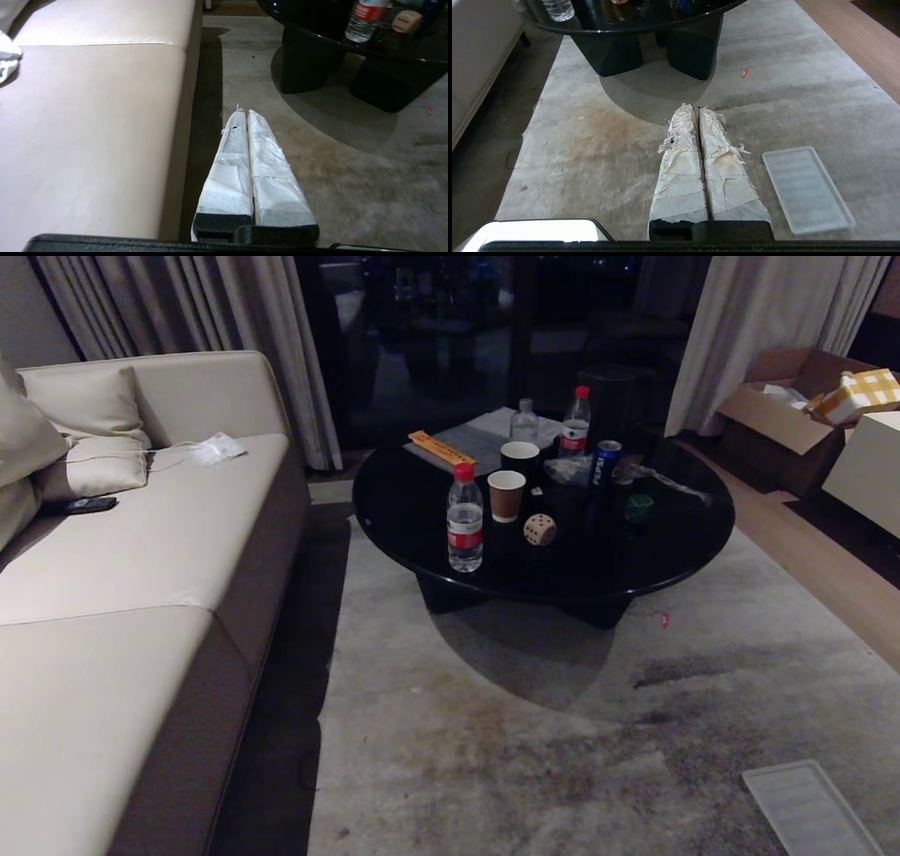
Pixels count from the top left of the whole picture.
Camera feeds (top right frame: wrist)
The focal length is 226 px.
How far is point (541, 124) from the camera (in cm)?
98.8
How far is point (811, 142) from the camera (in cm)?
80.9
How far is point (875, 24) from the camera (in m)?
1.223
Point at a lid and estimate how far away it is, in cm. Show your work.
Position in the image: (805, 189)
Edge pixels: (792, 148), (825, 231)
Size in pixels = √((825 - 792)² + (231 - 148)²) = 89 px
True size ≈ 27.4 cm
Distance from the camera = focal length · true size / size in pixels = 226 · 27.4 / 89 = 69.6 cm
